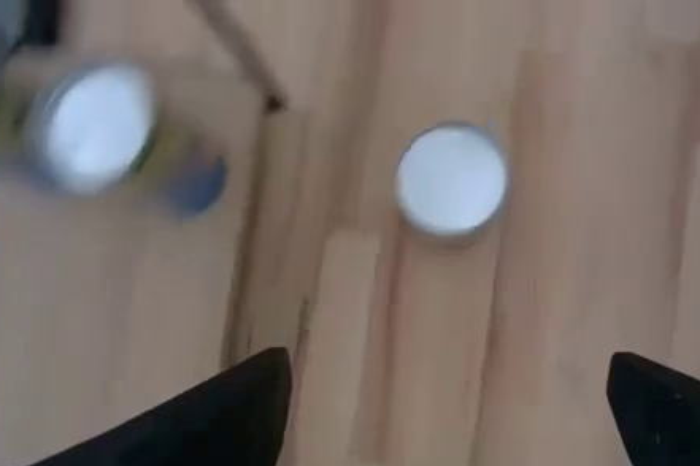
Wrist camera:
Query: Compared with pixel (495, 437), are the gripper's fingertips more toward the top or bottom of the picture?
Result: top
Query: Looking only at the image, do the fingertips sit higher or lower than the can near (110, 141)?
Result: lower
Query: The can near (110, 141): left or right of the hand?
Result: left
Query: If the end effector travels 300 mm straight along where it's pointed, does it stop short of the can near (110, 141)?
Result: no
